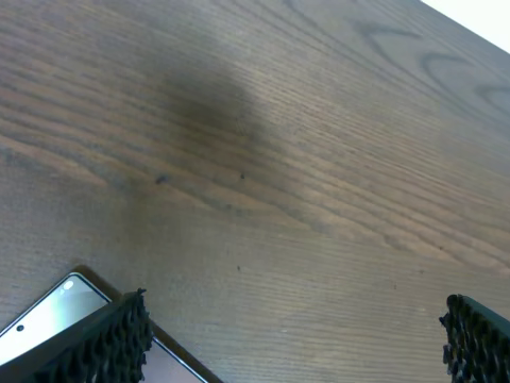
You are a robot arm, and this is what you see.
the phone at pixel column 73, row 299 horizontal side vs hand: Left
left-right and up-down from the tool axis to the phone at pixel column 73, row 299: 0.14 m left and 0.08 m down
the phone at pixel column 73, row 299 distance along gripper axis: 0.08 m
